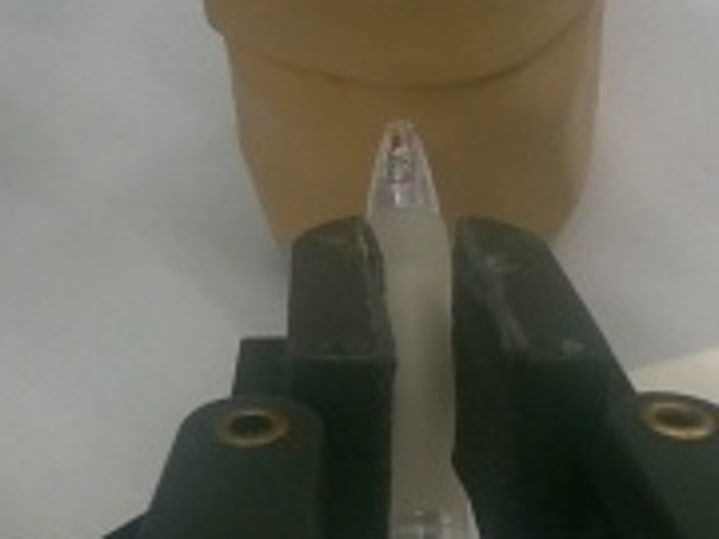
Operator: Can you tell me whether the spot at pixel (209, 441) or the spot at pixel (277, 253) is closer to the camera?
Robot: the spot at pixel (209, 441)
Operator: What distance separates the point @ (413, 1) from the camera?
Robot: 121 millimeters
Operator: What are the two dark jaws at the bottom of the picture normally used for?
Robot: They are normally used for gripping and holding objects.
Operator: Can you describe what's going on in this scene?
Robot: Two dark gripper jaws are holding a slim, whitish pen-like object with a clear tip. Behind it is a rounded tan container that looks like a cup or pot, resting on a pale surface. The picture is somewhat blurry.
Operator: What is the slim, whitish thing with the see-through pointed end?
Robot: It looks like a pen or marker with a clear tip or cap.
